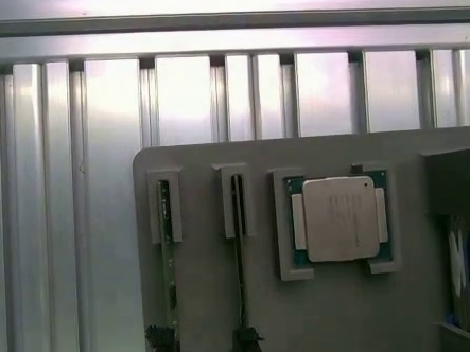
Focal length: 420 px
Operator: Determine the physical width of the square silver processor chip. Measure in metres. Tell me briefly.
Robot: Around 0.038 m, I'd say.
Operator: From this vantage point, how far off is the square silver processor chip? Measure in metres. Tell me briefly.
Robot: Close to 0.214 m.
